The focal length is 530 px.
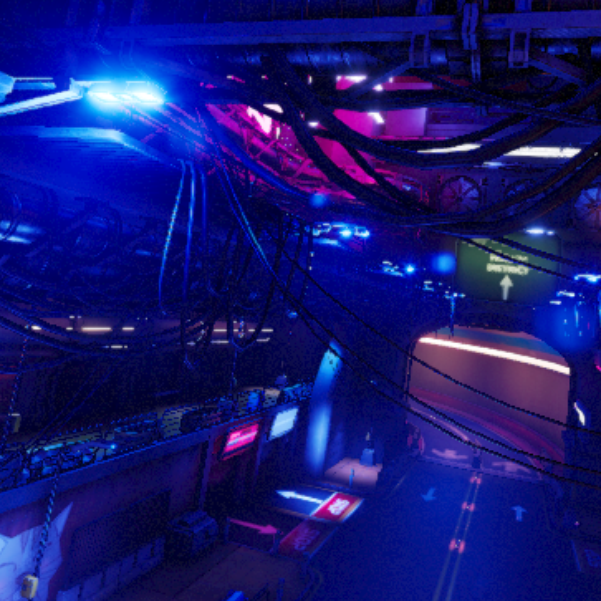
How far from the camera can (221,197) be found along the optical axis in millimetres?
8697

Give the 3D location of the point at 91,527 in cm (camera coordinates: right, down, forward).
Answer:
(-671, 731, 2009)

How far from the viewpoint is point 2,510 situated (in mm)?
16950

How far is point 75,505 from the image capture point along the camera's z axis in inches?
783

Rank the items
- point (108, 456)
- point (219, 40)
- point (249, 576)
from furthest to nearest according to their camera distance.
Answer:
1. point (249, 576)
2. point (108, 456)
3. point (219, 40)

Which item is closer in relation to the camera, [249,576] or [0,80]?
[0,80]

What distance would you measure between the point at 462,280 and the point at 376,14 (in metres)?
34.5

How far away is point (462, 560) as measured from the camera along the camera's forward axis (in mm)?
26510

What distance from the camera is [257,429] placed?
30.5m

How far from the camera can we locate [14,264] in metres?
10.1

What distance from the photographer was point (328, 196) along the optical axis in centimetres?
3290

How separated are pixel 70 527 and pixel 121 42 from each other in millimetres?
17416

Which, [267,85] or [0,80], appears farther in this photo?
[267,85]

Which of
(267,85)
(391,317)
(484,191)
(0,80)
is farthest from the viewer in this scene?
(484,191)

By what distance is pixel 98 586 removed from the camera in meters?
20.7

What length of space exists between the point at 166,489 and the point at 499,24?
22.5 m

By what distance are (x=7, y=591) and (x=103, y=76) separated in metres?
17.7

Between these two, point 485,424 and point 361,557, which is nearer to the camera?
point 361,557

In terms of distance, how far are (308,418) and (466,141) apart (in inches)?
1246

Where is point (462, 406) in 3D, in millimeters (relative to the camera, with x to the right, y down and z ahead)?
(21125, 13169, 68053)

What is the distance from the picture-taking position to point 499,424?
198 ft

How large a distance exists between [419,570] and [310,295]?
13786 mm

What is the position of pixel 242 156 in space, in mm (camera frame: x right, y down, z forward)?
(-743, -1968, 7075)
